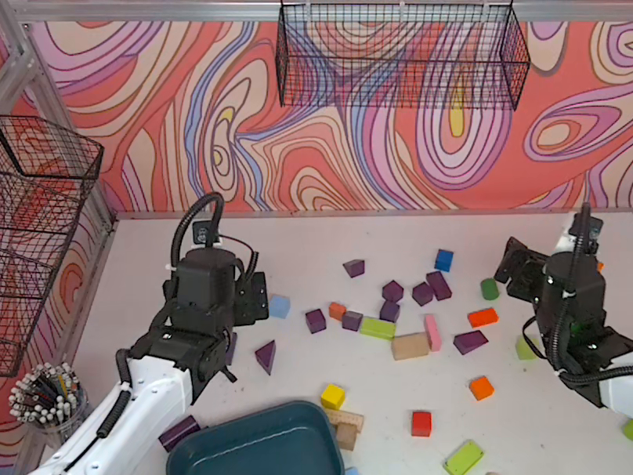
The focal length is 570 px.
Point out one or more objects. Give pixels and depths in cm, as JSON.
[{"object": "natural wood block", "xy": [406, 346], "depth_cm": 101.7}, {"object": "purple cube brick", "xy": [440, 288], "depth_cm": 109.6}, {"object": "lime green long brick", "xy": [385, 330], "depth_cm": 103.9}]
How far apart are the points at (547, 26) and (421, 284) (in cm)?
49.4
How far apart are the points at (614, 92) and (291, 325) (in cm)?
73.2
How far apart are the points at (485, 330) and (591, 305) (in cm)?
39.2
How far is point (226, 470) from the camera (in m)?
0.891
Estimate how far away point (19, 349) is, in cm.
65.6
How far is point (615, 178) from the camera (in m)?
1.213
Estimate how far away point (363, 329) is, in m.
1.040
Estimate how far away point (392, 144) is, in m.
1.147
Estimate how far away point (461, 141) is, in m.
1.140
